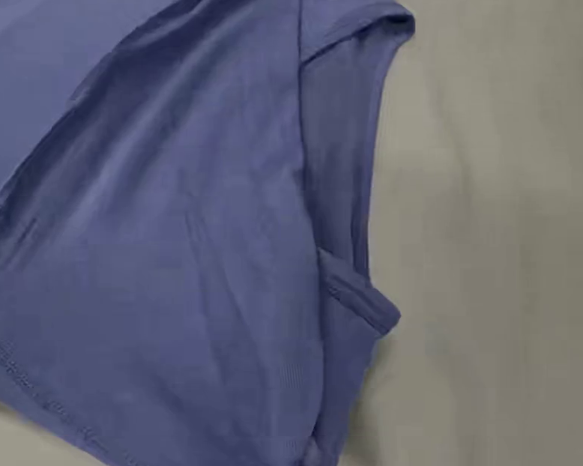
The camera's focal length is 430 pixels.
shirt visible: Y
the point at column 563, row 424 depth: 17.7 centimetres
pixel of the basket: Not in the image
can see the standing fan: N
the point at column 40, row 236 or the point at column 106, row 53 nearer camera: The point at column 40, row 236
